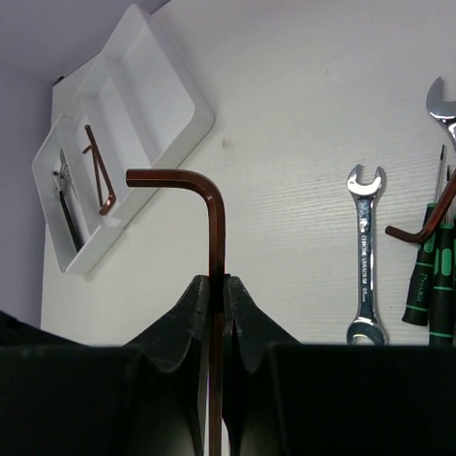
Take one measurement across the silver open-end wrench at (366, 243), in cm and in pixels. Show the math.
Actual span: about 13.4 cm
Edges: (366, 185), (366, 338)
Span in pixels = 338 - 185 = 153 px
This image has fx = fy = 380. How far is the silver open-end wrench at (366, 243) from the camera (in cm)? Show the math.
Depth = focal length * actual span / span in pixels = 380 * 13.4 / 153 = 33.3 cm
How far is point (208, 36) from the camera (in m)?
0.505
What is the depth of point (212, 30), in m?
0.502
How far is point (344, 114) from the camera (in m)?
0.365
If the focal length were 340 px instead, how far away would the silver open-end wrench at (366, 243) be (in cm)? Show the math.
Depth = focal length * actual span / span in pixels = 340 * 13.4 / 153 = 29.8 cm
